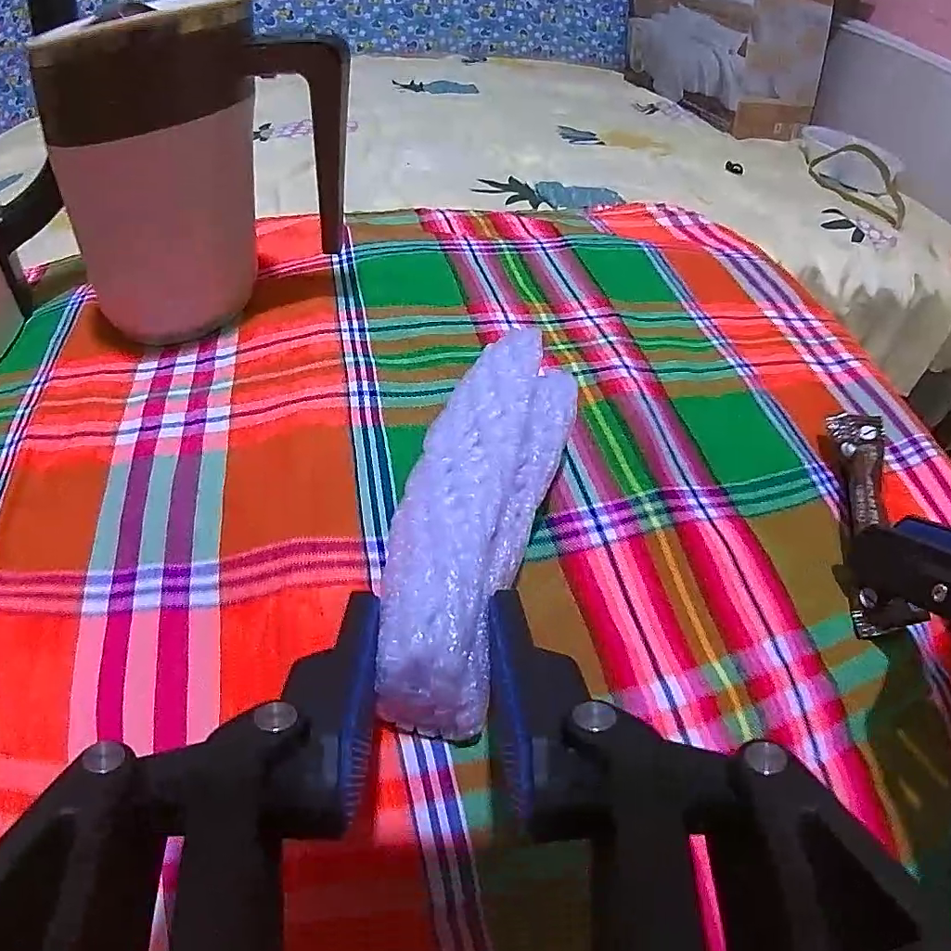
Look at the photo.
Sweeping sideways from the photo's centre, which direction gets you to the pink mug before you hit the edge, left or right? Left.
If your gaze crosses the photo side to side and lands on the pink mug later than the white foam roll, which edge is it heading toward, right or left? Left.
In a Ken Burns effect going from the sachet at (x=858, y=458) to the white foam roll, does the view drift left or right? Left.
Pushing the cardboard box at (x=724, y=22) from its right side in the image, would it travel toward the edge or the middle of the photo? The middle.
